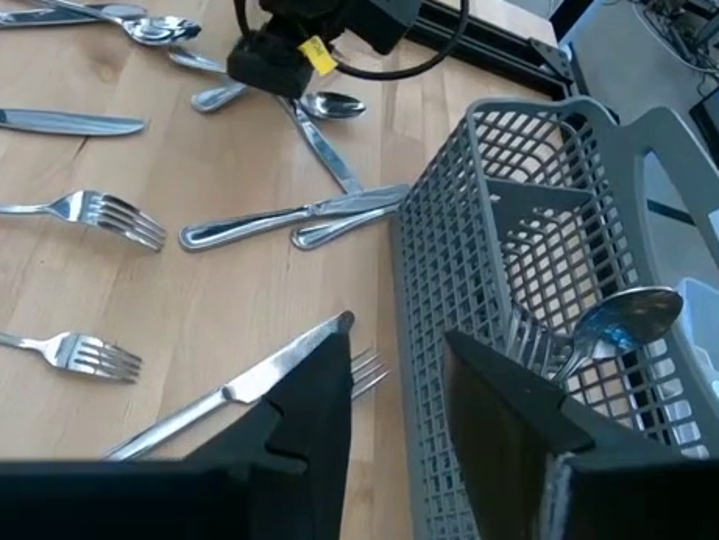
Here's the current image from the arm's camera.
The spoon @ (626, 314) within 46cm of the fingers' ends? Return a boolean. True
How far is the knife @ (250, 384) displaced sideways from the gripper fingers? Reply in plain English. The left-right offset of the knife @ (250, 384) with respect to the end effector is 7.1cm to the left.
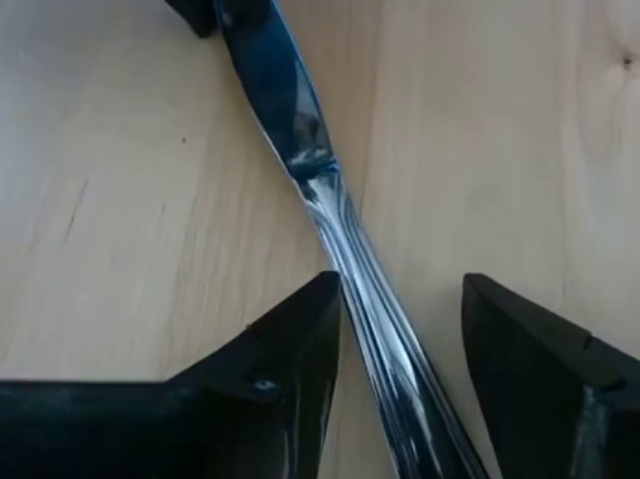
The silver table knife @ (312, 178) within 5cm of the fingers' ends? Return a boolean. True
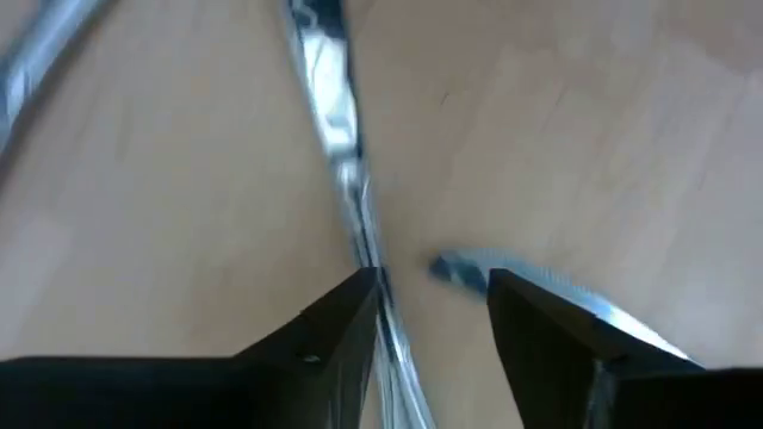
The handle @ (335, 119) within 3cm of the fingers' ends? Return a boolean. False
